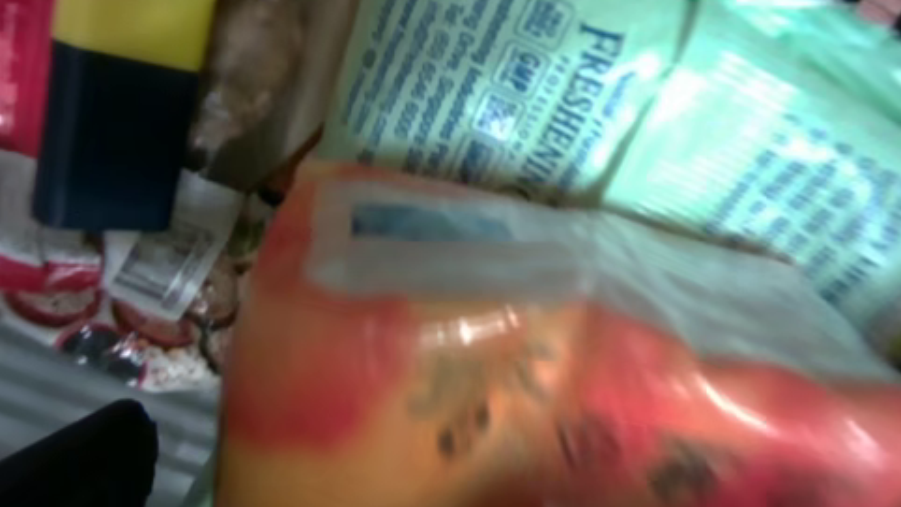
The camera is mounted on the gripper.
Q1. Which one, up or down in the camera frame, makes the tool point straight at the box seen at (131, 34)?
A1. up

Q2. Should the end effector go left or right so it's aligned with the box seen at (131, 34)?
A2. left

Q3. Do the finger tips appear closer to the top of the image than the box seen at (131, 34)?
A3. no

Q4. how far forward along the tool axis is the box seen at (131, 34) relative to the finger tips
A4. 4.0 centimeters

